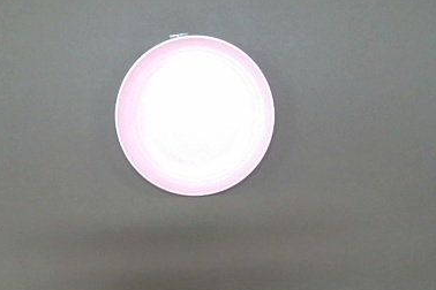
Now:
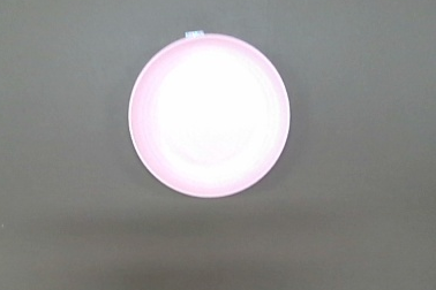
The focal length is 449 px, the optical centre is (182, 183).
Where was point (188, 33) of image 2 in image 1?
[172, 35]
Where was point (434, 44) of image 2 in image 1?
[415, 39]
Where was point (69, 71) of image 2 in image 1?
[57, 76]
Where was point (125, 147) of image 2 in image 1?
[113, 149]
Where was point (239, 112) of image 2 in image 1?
[224, 111]
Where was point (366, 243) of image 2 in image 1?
[354, 238]
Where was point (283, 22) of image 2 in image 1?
[265, 21]
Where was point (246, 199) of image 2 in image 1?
[234, 197]
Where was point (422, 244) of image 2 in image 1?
[411, 238]
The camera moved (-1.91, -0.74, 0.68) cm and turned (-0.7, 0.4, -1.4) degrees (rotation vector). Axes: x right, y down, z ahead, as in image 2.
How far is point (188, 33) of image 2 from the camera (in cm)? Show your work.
Same point in image 1: (172, 35)
Lens distortion: small
Corrected for the turn = (172, 35) rotated by (0.7, -0.4, 1.4) degrees = (173, 29)
Parallax in x = 173 - 188 = -15 px
Pixels from centre = 173 - 182 = -9 px
Depth = (focal length * move right - pixels from centre * move ahead) / parallax = (449 * (-1.91) - (-9) * 0.68) / (-15) = (-857.59 - (-6.12)) / (-15) = -851.47 / (-15) = 56.8 cm
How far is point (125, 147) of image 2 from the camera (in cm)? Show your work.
Same point in image 1: (113, 149)
Lens distortion: small
Corrected for the turn = (113, 149) rotated by (0.7, -0.4, 1.4) degrees = (111, 142)
Parallax in x = 111 - 125 = -14 px
Pixels from centre = 111 - 182 = -71 px
Depth = (focal length * move right - pixels from centre * move ahead) / parallax = (449 * (-1.91) - (-71) * 0.68) / (-14) = (-857.59 - (-48.28)) / (-14) = -809.31 / (-14) = 57.8 cm
